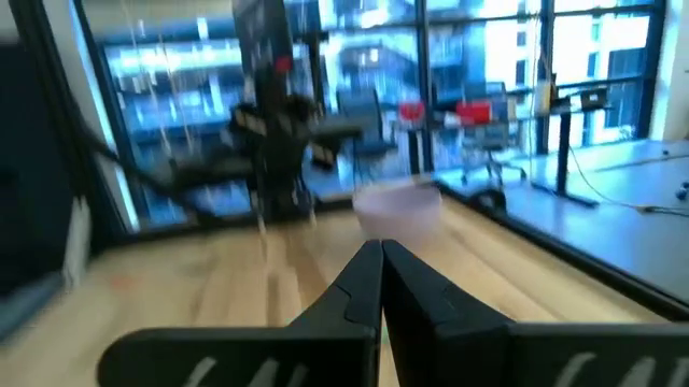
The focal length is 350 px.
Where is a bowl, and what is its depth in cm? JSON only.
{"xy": [391, 203], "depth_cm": 65.3}
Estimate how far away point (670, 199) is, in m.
2.777
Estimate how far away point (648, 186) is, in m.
3.073
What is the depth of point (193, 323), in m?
0.435
